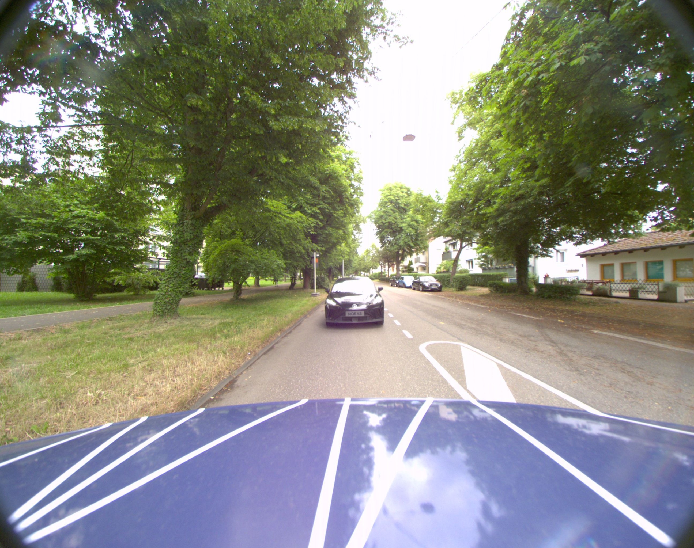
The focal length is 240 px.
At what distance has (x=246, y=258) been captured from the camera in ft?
36.2

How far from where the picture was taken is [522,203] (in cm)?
955

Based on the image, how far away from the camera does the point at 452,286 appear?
22.0 metres

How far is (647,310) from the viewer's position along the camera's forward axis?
31.5ft

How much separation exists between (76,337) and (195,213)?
13.5 feet

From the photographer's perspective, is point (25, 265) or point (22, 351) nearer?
point (22, 351)

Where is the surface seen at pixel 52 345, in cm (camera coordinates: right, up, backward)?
(-609, -142, -501)

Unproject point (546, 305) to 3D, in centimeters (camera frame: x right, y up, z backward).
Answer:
(916, -133, -1124)

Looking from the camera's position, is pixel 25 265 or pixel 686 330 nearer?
pixel 686 330

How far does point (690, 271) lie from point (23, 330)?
1050 inches

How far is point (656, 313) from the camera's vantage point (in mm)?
9012

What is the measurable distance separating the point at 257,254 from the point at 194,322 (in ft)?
15.5

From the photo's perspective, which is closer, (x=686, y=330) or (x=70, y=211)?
(x=686, y=330)

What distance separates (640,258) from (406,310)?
15.0 m

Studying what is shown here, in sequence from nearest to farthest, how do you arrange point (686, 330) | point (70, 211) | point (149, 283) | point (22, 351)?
1. point (22, 351)
2. point (686, 330)
3. point (70, 211)
4. point (149, 283)

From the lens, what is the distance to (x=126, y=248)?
40.8 ft

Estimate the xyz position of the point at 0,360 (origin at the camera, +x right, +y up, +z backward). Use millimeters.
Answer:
(-5814, -1391, -4070)

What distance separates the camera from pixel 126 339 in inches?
220

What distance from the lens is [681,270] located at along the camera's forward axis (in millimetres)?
12660

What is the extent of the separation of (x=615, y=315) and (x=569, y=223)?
14.3 ft

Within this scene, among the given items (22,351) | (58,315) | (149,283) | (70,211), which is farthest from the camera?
(149,283)

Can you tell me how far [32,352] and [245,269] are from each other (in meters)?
5.75

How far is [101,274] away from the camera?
13389mm
